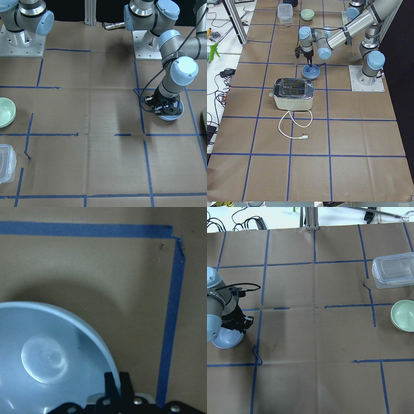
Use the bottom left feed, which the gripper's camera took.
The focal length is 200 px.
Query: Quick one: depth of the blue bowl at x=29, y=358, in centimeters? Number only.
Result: 18.1
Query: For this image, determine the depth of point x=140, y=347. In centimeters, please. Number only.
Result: 18.7
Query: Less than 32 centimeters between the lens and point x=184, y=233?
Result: Yes.
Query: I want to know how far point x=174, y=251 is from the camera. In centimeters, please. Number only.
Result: 16.3
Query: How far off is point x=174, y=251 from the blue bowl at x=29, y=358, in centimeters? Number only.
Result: 15.6
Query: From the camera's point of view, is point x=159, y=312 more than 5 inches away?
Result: Yes.
